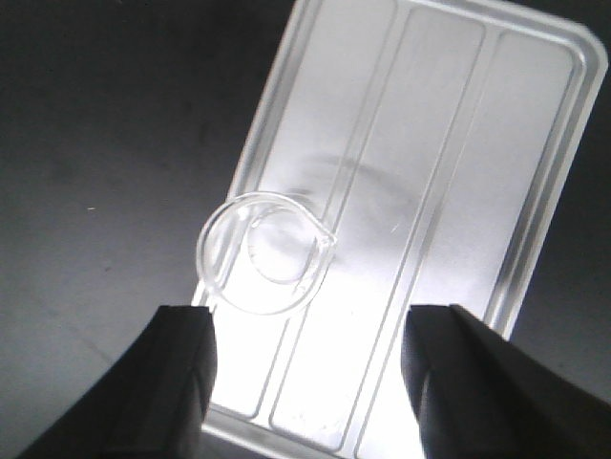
Find the distance between pixel column 539, row 231 and the camera. Report lengths in centimetres. Answer in a sentence.

The distance between the lens and pixel column 539, row 231 is 23.4 cm.

Give me the depth of pixel column 548, row 230. Report lengths in centimetres. Answer in a sentence.

The range from the camera to pixel column 548, row 230 is 23.6 cm.

Quick one: depth of pixel column 51, row 54 in centimetres? Answer in a sentence.

Pixel column 51, row 54 sits 25.6 cm from the camera.

How far from the camera would you say pixel column 533, row 284 is in centimetres? Answer in a sentence.

The depth of pixel column 533, row 284 is 23.7 cm.

